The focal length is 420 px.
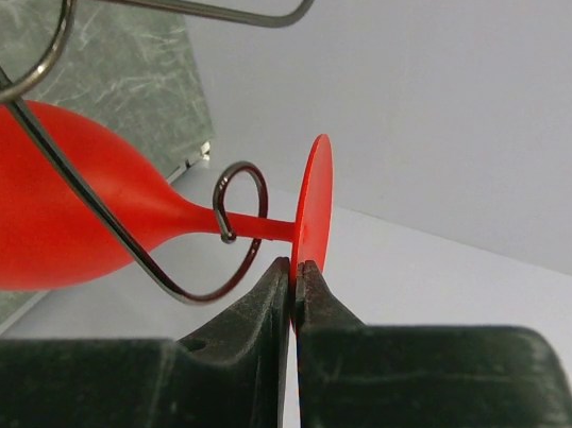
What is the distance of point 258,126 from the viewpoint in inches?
23.09

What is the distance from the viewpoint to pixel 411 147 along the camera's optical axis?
47.1cm

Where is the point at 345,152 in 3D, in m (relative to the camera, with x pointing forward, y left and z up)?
(0.526, -0.075, 0.078)

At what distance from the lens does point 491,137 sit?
1.363 feet

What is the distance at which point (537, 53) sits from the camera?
0.349 meters

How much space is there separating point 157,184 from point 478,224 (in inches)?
16.64

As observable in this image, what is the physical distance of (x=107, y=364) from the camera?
0.034 metres

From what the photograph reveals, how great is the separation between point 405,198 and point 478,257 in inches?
4.46

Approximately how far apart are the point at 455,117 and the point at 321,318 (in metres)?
0.394

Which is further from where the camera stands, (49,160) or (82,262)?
(82,262)

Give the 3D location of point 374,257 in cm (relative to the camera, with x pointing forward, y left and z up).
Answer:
(50.9, -11.0, -5.4)

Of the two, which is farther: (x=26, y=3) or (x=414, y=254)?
(x=414, y=254)

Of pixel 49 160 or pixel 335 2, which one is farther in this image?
pixel 335 2

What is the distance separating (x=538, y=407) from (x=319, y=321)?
0.059 m

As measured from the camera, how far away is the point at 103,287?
525 mm

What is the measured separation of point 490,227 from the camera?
0.476 metres

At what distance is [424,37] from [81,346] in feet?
1.404

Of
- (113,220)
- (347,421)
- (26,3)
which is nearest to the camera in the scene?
(347,421)

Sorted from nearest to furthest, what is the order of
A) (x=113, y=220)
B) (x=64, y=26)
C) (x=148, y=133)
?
(x=64, y=26)
(x=113, y=220)
(x=148, y=133)

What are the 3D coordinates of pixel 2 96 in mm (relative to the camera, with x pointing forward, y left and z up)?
(88, 58, 24)

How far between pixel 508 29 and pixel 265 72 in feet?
0.921

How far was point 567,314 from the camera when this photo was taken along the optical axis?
422 millimetres

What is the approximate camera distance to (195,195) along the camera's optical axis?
0.630 metres
